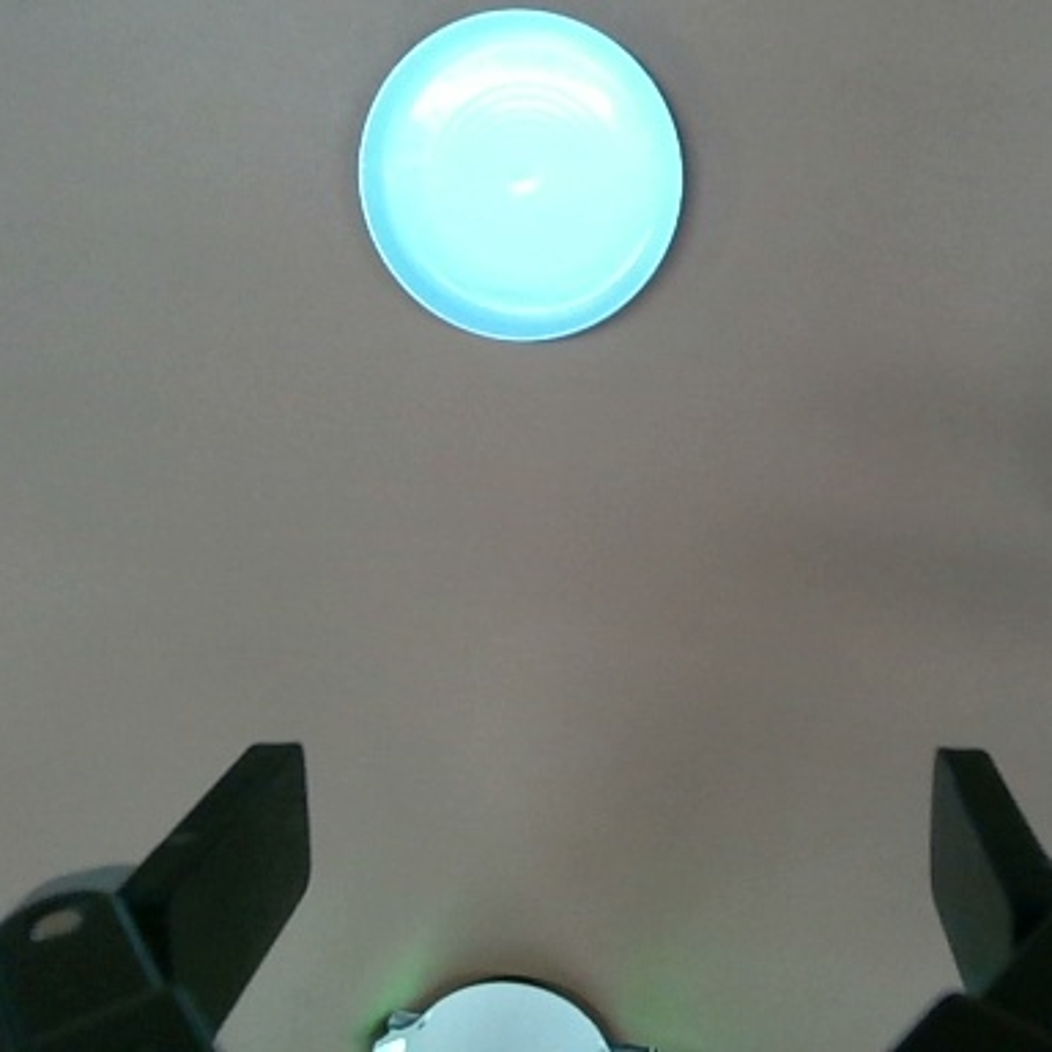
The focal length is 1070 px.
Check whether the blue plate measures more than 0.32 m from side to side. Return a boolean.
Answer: false
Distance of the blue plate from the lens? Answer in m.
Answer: It's 0.613 m away.
